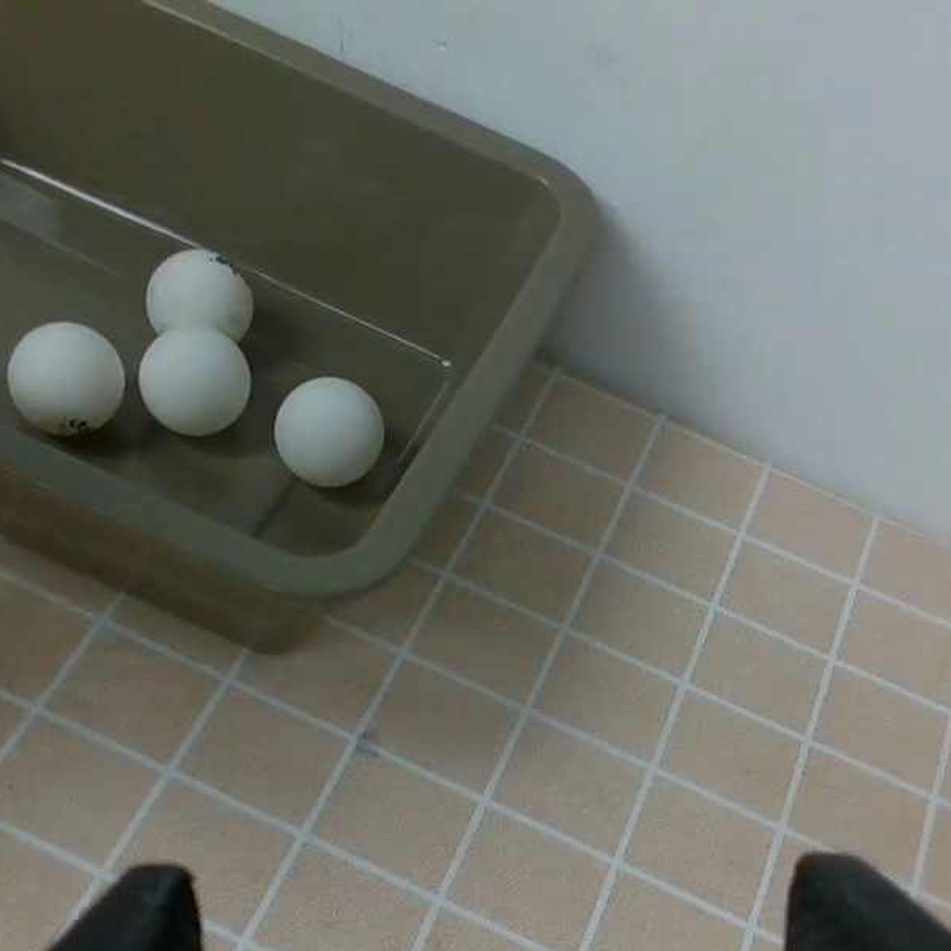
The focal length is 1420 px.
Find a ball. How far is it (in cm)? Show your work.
Position in the image: (331, 419)
Edges: (291, 394), (368, 471)
Size in pixels = √((368 - 291)² + (471 - 394)²) = 109 px
Actual size ≈ 3.9 cm
Depth = focal length × actual size / size in pixels = 1420 × 3.9 / 109 = 50.8 cm
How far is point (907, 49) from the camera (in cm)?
45.8
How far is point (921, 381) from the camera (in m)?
0.543
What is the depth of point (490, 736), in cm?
49.0
